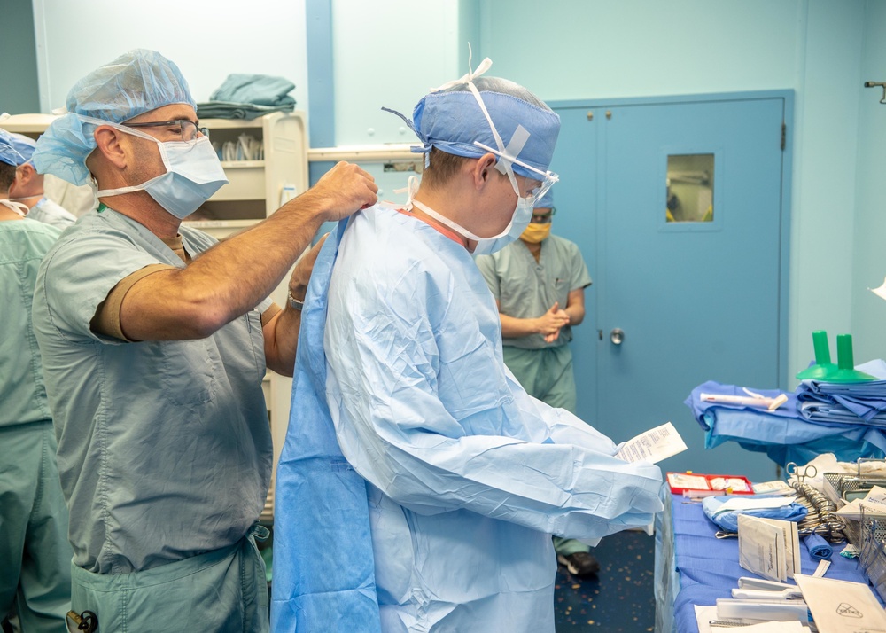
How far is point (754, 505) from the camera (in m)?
1.86
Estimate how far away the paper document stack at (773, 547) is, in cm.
157.9
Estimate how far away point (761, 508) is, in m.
1.80
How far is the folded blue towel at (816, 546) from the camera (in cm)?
166.1
